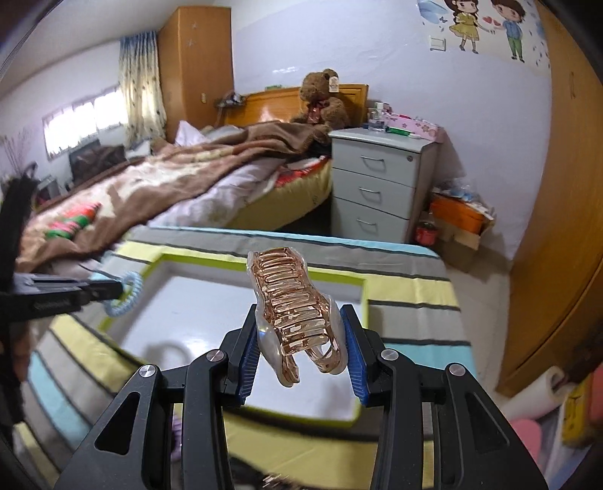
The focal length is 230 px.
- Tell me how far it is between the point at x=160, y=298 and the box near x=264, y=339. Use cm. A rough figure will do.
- 24 centimetres
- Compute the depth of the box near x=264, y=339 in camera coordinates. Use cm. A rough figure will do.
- 9 centimetres
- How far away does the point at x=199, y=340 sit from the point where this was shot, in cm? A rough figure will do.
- 21 centimetres
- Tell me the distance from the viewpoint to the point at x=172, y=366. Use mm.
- 187 millimetres
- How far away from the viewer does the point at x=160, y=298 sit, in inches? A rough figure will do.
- 10 inches
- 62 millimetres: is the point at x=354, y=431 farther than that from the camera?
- Yes
